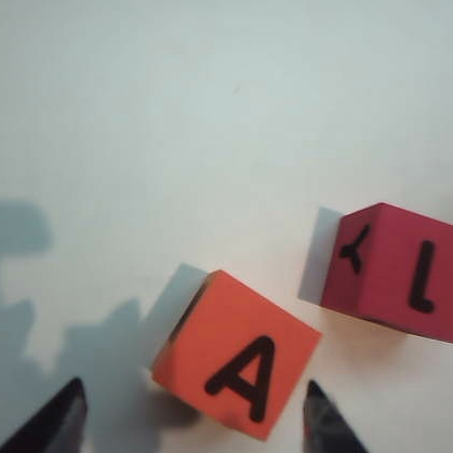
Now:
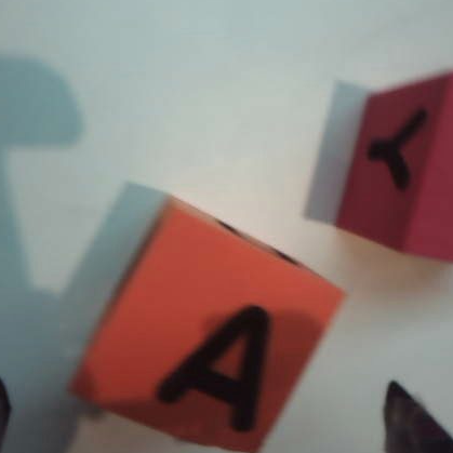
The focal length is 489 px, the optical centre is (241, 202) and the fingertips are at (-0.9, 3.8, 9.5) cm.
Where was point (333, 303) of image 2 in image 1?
[315, 340]
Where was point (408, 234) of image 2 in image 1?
[360, 300]
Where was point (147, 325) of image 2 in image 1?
[202, 343]
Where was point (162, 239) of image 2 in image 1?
[212, 289]
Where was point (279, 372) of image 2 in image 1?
[280, 384]
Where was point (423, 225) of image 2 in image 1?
[369, 296]
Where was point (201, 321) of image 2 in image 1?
[233, 343]
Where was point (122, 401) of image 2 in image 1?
[184, 392]
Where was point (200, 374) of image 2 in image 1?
[232, 379]
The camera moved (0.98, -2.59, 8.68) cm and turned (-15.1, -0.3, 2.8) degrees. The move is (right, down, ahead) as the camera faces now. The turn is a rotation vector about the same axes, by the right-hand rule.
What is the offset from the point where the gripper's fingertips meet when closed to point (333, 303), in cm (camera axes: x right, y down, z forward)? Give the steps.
Same point in image 1: (315, 340)
Lens distortion: small
Without the rotation = (315, 340) rotated by (15.1, 0.3, -2.8) degrees = (318, 204)
Disparity in y = 204 - 303 = -99 px
Pixels from centre = 204 - 202 = 2 px
Depth = (focal length * move down - pixels from centre * move ahead) / disparity = (489 * (-2.59) - 2 * 8.68) / (-99) = (-1266.51 - 17.36) / (-99) = -1283.87 / (-99) = 13.0 cm
Right of the camera = (x - centre x) * depth / focal length = (333 - 241) * 13.0 / 489 = 2.4 cm
Down from the camera = (y - centre y) * depth / focal length = (303 - 202) * 13.0 / 489 = 2.7 cm
From the fingertips = (right, down, depth) - fingertips = (2.4, 2.7, 13.0) - (-0.9, 3.8, 9.5) = (3.3, -1.1, 3.5) cm
Between the fingers? no
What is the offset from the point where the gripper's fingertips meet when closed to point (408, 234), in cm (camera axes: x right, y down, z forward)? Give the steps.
Same point in image 1: (360, 300)
Lens distortion: small
Without the rotation = (360, 300) rotated by (15.1, 0.3, -2.8) degrees = (362, 164)
Disparity in y = 164 - 234 = -70 px
Pixels from centre = 164 - 202 = -38 px
Depth = (focal length * move down - pixels from centre * move ahead) / disparity = (489 * (-2.59) - (-38) * 8.68) / (-70) = (-1266.51 - (-329.84)) / (-70) = -936.67 / (-70) = 13.4 cm
Right of the camera = (x - centre x) * depth / focal length = (408 - 241) * 13.4 / 489 = 4.6 cm
Down from the camera = (y - centre y) * depth / focal length = (234 - 202) * 13.4 / 489 = 0.9 cm
From the fingertips = (right, down, depth) - fingertips = (4.6, 0.9, 13.4) - (-0.9, 3.8, 9.5) = (5.5, -2.9, 3.9) cm
Between the fingers? no
